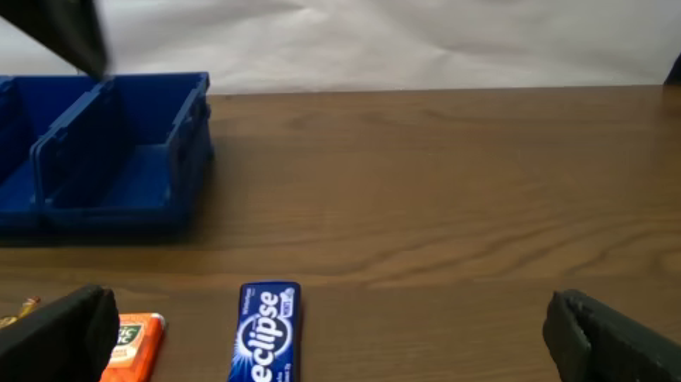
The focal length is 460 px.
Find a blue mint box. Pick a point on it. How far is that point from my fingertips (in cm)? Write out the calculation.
Where the fingertips would meet: pixel (337, 290), depth ≈ 9.9 cm
Blue mint box: pixel (264, 374), depth ≈ 24.3 cm
Forward = object depth - fingertip depth = 24.3 - 9.9 = 14.4 cm
Right of the fingertips ≈ -3.8 cm
Down from the fingertips ≈ 8.9 cm
Distance = sqrt(forward^2 + right^2 + down^2) = sqrt(14.4^2 + (-3.8)^2 + 8.9^2) = 17.3 cm
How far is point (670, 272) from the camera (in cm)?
33.9
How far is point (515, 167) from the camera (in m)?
0.466
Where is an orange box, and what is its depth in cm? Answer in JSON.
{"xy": [143, 326], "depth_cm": 27.6}
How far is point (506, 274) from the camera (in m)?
0.338
